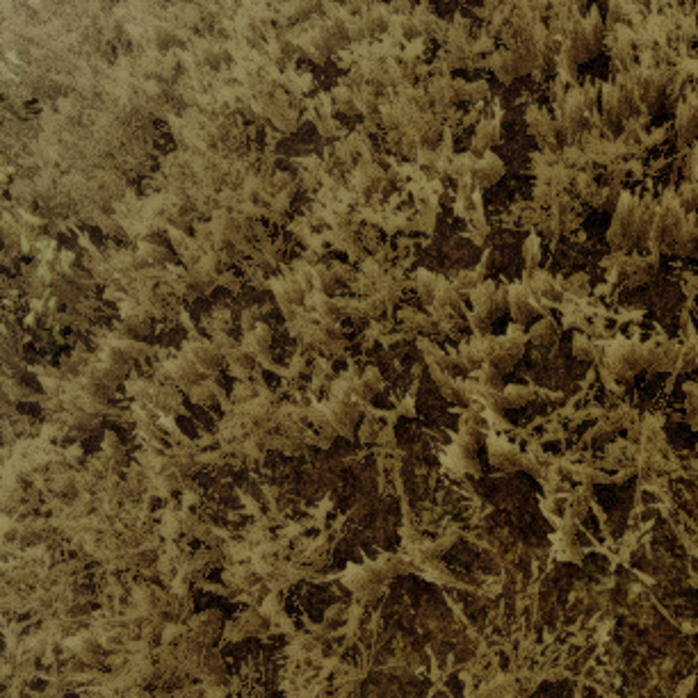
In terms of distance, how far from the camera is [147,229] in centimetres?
431

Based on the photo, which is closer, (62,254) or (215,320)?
(62,254)

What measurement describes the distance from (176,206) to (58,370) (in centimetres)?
115

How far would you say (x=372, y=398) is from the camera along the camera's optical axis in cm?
365

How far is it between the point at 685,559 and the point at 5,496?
3.08 meters

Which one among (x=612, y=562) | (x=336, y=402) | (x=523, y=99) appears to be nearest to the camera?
(x=612, y=562)

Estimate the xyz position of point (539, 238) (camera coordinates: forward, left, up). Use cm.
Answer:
(335, -88, 53)

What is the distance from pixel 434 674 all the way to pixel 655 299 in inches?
72.9

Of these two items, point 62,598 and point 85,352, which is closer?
point 62,598

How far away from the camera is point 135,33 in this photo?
4981 millimetres

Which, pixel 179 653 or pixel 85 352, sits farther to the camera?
pixel 85 352

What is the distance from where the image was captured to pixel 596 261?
11.4 ft

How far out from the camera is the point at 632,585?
9.73 ft

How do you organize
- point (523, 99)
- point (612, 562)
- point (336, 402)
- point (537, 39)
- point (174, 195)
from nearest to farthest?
point (612, 562) → point (336, 402) → point (537, 39) → point (523, 99) → point (174, 195)

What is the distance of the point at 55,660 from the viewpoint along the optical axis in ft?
12.3

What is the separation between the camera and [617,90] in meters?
3.43

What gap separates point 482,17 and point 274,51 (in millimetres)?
1243

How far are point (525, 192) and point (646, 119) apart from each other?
68 cm

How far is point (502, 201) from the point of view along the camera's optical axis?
149 inches

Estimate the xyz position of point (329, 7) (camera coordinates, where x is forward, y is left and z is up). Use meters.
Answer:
(4.40, 0.12, 2.18)

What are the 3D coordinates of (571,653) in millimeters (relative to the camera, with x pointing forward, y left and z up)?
(2964, -850, -1140)

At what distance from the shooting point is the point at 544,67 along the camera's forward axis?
3.92 m

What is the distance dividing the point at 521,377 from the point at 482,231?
781 millimetres
